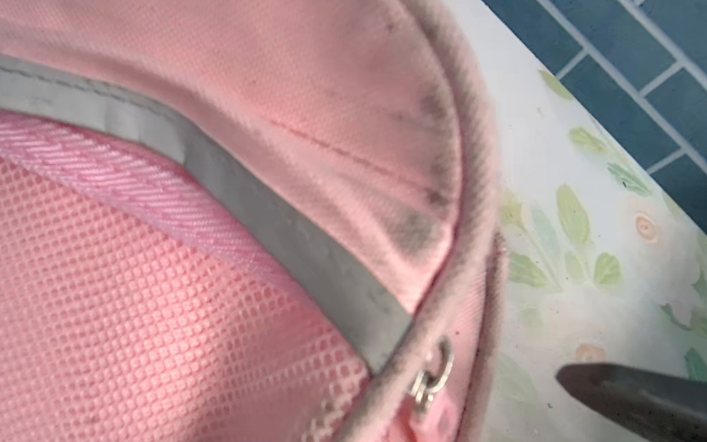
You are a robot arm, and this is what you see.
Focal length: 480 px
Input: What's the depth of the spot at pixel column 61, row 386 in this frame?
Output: 83 mm
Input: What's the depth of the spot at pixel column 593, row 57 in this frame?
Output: 544 mm
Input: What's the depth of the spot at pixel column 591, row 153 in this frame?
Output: 473 mm
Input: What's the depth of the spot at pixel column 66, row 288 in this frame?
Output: 88 mm
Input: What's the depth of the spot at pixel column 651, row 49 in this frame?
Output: 519 mm
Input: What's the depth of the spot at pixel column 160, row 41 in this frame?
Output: 97 mm
